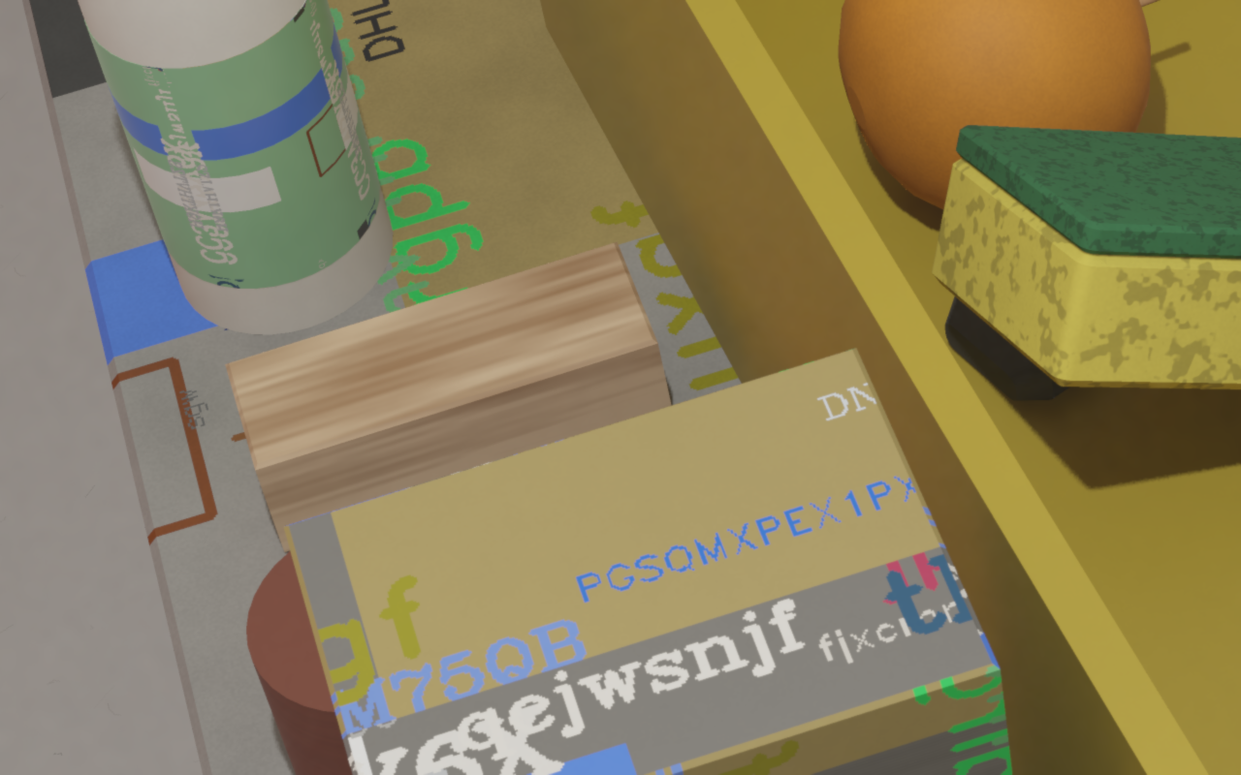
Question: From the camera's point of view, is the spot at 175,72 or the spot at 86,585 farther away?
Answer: the spot at 86,585

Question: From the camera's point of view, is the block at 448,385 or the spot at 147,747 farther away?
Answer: the spot at 147,747

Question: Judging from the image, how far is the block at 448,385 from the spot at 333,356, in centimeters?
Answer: approx. 2.7 centimetres

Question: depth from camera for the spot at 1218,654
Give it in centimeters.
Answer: approx. 67.2 centimetres

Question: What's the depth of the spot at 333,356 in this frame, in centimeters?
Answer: approx. 72.2 centimetres

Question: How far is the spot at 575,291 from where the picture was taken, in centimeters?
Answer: approx. 72.4 centimetres

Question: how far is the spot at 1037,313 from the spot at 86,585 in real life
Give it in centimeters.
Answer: approx. 103.9 centimetres

